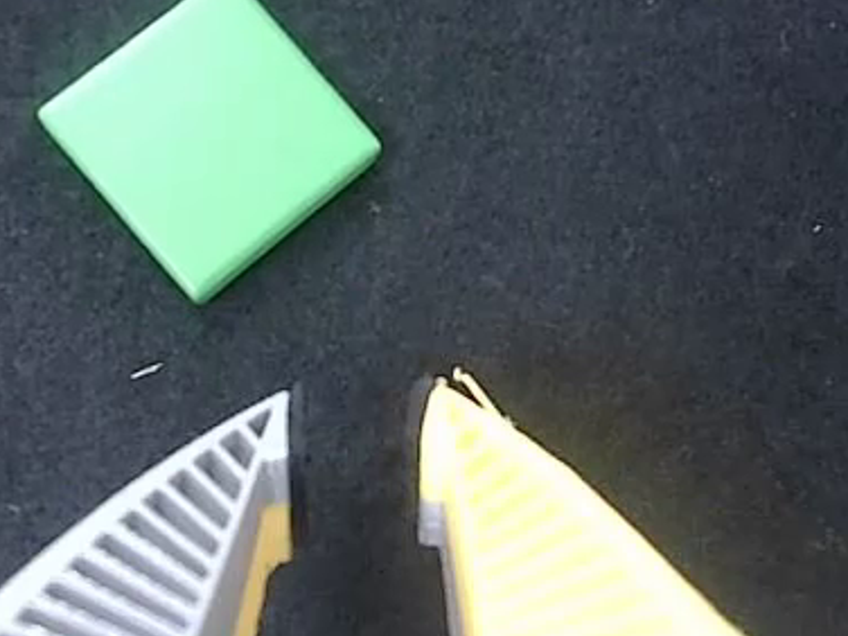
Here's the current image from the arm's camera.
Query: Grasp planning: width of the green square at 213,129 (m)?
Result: 0.034 m
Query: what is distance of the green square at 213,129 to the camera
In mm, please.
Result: 140 mm
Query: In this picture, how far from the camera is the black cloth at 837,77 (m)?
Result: 0.158 m
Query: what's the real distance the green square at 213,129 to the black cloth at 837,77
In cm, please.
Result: 9.6 cm
